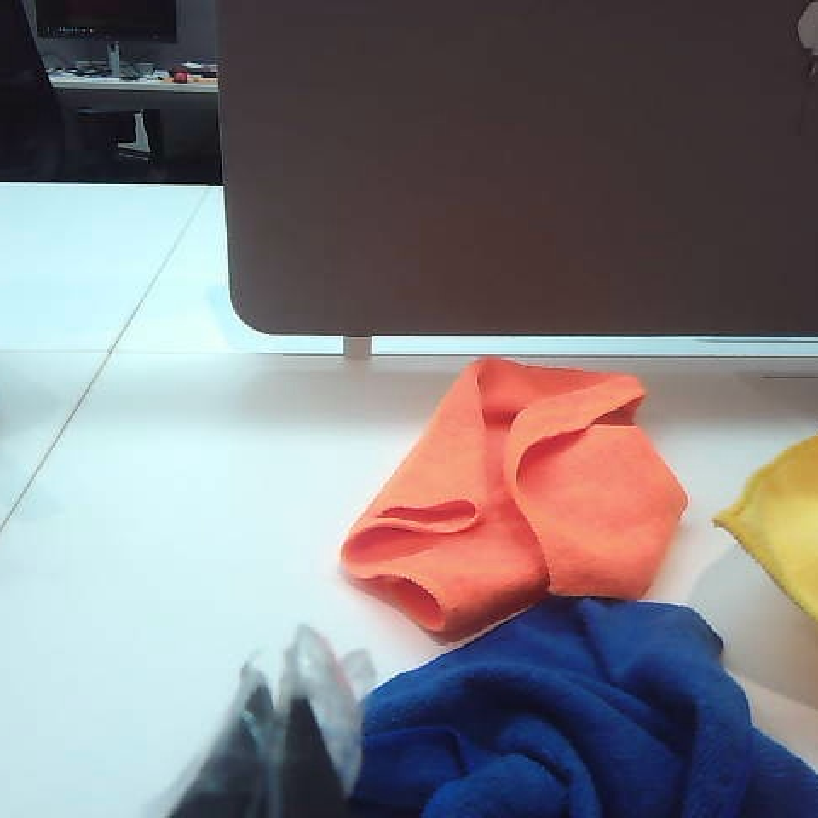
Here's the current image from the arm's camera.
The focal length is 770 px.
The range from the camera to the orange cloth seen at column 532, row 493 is 407mm.
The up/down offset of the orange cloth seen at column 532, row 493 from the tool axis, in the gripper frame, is 156mm down.
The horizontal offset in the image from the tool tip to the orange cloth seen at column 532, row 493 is 102mm right.
